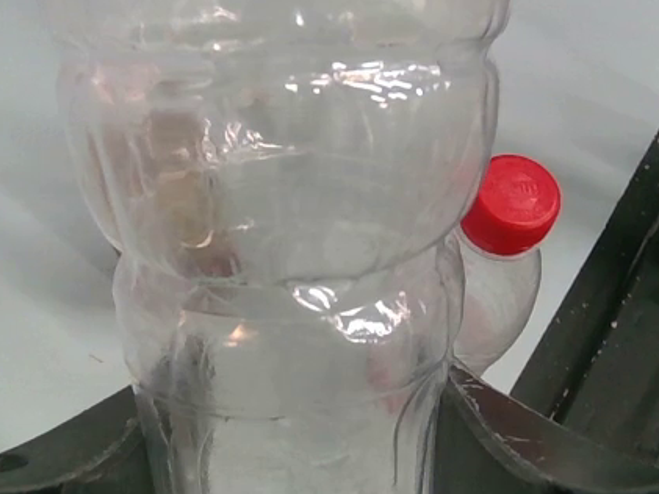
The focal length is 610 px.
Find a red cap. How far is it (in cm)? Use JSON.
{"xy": [515, 205], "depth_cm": 19.9}
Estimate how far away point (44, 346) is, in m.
0.408
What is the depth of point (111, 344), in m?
0.410
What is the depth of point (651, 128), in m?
0.509
